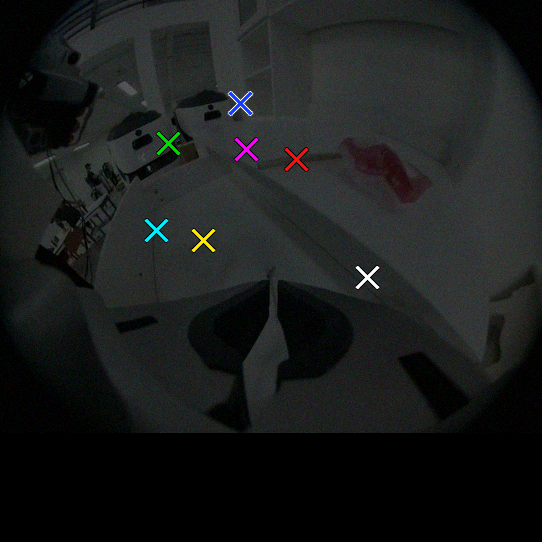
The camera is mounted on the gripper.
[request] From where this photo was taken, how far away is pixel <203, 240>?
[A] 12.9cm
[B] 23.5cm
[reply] B
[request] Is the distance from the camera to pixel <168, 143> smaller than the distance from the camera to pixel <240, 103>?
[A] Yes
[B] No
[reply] A
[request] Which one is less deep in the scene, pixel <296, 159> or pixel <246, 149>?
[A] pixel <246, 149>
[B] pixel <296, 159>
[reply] B
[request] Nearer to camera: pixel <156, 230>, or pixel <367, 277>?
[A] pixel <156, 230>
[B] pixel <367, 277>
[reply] B
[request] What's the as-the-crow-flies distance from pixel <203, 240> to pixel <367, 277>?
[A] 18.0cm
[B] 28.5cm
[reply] B
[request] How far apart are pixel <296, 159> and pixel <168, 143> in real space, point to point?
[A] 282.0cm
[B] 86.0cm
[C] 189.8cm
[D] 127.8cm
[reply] D
